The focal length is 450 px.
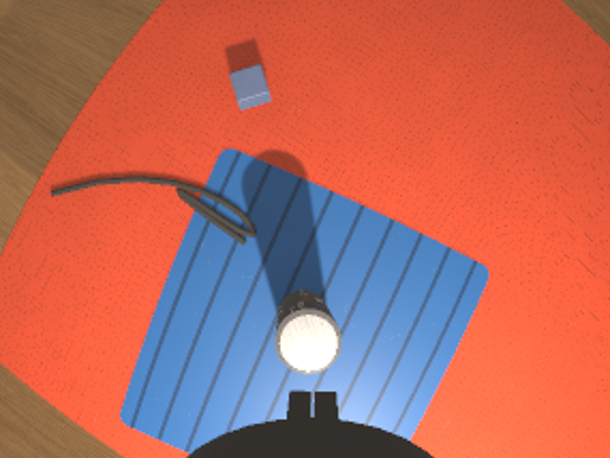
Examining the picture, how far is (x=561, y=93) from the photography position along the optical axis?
0.49 metres

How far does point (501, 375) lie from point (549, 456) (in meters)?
0.15

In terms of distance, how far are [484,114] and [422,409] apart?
352 mm

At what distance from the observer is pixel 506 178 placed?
1.592 feet

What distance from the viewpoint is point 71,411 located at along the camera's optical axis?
1.514 feet

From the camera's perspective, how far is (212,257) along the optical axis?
0.47 meters

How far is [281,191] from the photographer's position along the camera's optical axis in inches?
18.68

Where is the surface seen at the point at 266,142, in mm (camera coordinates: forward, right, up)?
(476, -41, 93)

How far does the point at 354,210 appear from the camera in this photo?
0.48 m

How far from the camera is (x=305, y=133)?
478 millimetres

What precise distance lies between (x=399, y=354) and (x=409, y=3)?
41.2 cm

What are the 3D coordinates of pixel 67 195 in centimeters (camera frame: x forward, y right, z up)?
(46.7, -27.1, 4.6)

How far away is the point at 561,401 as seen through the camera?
1.586 ft
